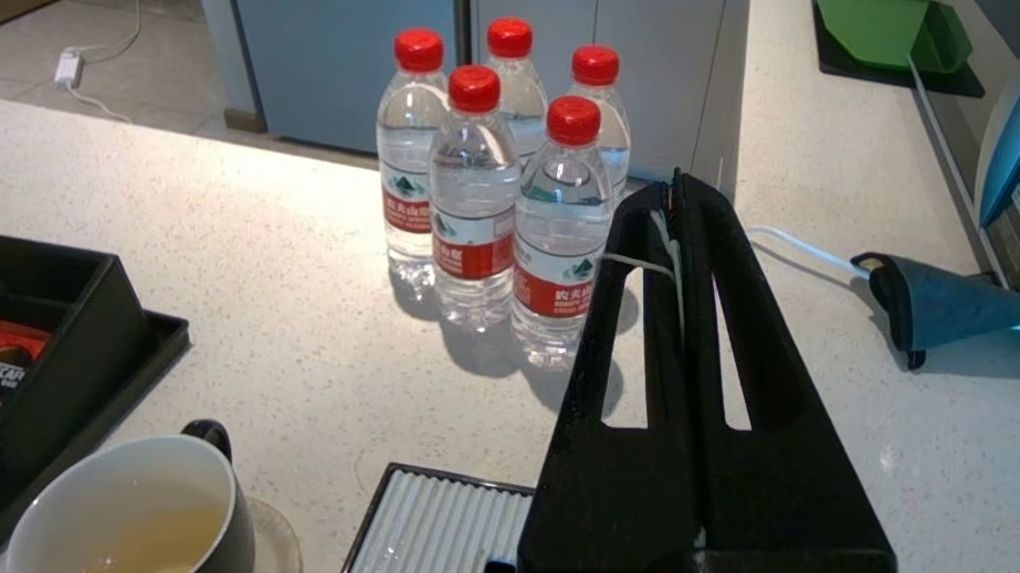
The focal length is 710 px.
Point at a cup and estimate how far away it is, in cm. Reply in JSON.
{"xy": [137, 524], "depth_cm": 35.9}
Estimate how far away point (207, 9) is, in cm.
177.7
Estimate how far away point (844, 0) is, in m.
1.09
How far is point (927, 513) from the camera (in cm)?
46.2
